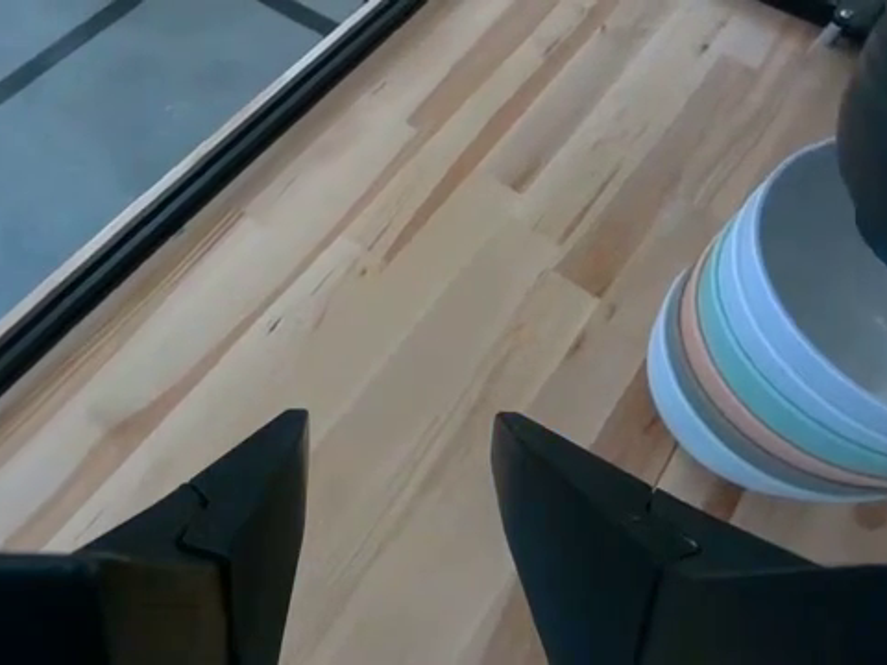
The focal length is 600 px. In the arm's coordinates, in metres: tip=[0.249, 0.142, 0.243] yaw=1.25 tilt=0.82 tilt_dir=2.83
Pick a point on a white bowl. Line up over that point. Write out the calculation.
White bowl: pixel (815, 261)
Spot straight below the gripper: (379, 577)
Error right in the image ~ 0.187 m
Error up in the image ~ 0.114 m
Image right, in the arm's axes = (cos(yaw), sin(yaw)) = (cos(1.25), sin(1.25)) = (0.315, 0.949)
Image up, in the arm's axes = (-sin(yaw), cos(yaw)) = (-0.949, 0.315)
Move = error right * image right + error up * image up = 0.187 * (0.315, 0.949) + 0.114 * (-0.949, 0.315) = (-0.049, 0.213) m
Goal = tip + move = (0.249, 0.142) + (-0.049, 0.213) = (0.200, 0.355) m
Distance to move = sqrt((-0.049)**2 + 0.213**2) = 0.219 m
Lined up to begin with (within 0.02 m)? 0.219 >= 0.02, so no
